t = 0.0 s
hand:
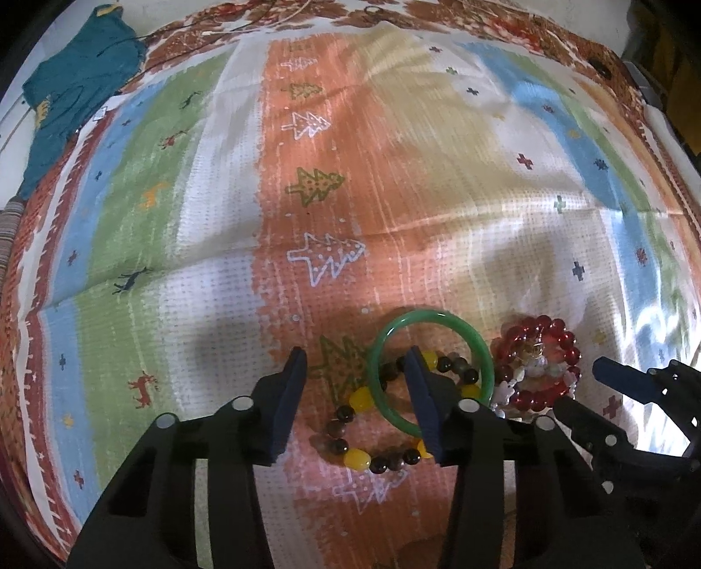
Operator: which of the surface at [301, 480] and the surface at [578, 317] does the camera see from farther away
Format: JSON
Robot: {"estimate": "surface at [578, 317]"}
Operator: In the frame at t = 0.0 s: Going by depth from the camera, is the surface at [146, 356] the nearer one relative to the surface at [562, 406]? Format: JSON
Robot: {"estimate": false}
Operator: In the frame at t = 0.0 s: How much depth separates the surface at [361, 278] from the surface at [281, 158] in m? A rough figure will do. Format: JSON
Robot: {"estimate_m": 0.03}
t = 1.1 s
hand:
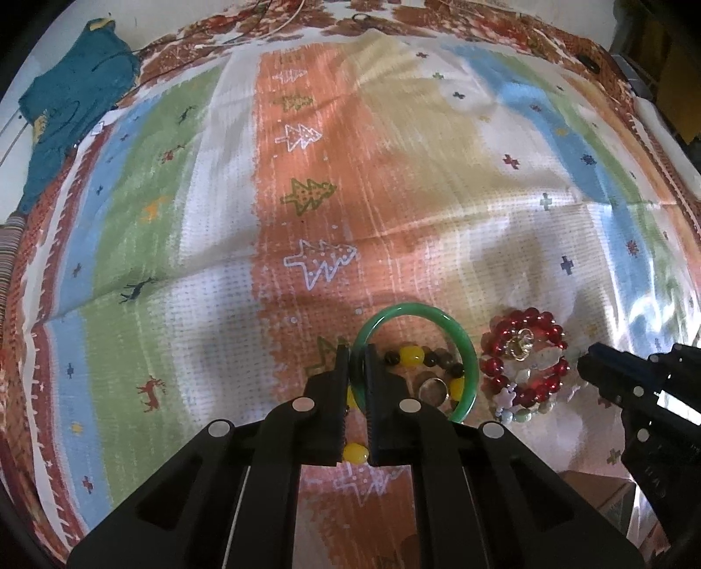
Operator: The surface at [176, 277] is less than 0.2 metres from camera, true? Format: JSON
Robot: {"estimate": true}
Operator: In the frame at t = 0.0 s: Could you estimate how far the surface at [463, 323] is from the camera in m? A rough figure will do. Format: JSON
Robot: {"estimate_m": 0.15}
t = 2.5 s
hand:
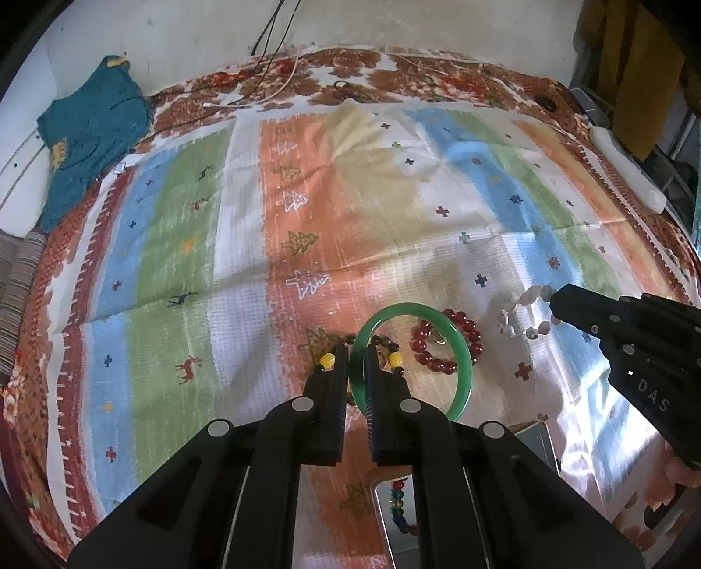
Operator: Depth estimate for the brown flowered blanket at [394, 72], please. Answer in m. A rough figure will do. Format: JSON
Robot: {"estimate_m": 0.58}
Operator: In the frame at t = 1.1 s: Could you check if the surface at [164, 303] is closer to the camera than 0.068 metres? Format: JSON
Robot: {"estimate": false}
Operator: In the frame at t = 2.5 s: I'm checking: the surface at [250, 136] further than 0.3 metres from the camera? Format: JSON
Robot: {"estimate": true}
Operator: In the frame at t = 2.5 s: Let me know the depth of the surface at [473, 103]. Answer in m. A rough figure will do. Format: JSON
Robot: {"estimate_m": 0.57}
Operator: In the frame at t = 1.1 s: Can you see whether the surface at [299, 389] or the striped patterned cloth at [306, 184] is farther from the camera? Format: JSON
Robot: {"estimate": "striped patterned cloth at [306, 184]"}
